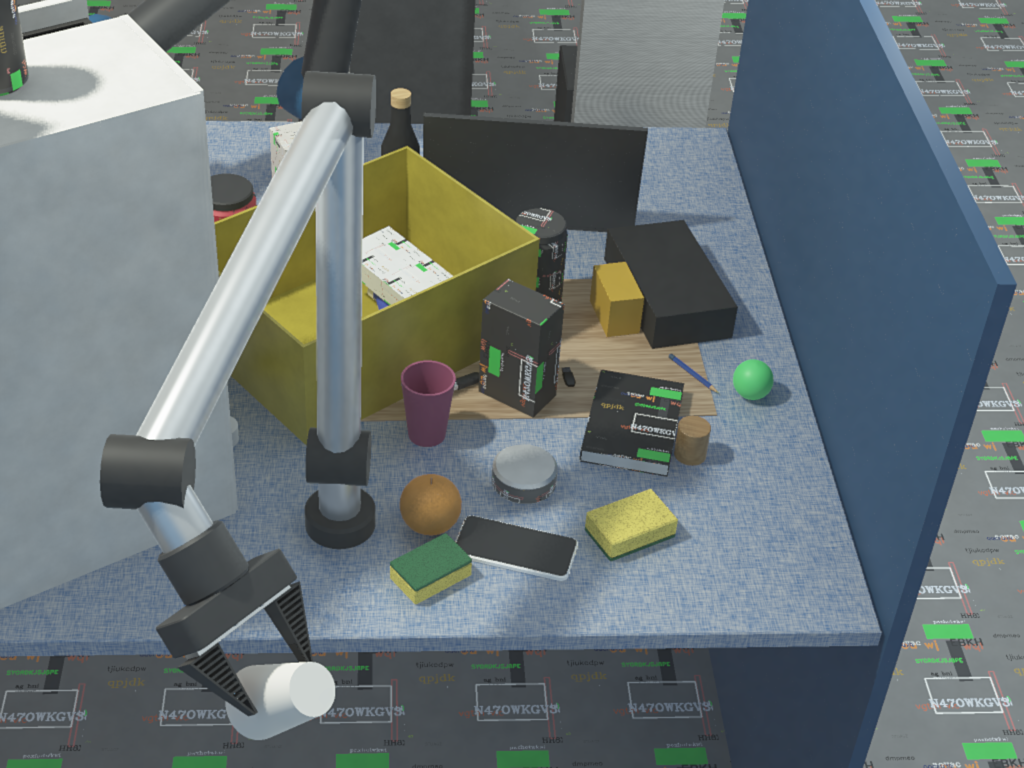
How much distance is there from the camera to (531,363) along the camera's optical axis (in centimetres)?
213.7

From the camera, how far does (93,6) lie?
4798mm

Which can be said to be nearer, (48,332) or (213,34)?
(48,332)

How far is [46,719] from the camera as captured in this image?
2793 mm

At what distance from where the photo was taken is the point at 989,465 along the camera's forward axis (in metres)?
3.43

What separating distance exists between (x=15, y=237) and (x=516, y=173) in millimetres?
1009

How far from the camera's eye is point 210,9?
2.30 meters

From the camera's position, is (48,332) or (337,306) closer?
(48,332)

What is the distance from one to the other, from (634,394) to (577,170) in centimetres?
42.4

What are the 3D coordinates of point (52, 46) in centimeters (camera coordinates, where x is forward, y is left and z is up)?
(169.5, 48.8, 35.9)

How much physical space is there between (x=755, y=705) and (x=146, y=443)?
1.46 meters

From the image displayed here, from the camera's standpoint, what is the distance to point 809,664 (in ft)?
7.49

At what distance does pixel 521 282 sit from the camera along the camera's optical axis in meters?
2.25

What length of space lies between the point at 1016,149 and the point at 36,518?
10.999 ft

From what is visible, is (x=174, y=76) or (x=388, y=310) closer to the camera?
(x=174, y=76)

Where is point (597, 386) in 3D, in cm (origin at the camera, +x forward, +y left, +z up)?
(222.0, -11.9, -0.3)

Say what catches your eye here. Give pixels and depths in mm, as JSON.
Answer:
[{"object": "ball", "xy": [753, 379], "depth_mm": 2212}, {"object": "block", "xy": [616, 299], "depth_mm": 2300}]

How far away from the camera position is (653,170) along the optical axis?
269.7 cm
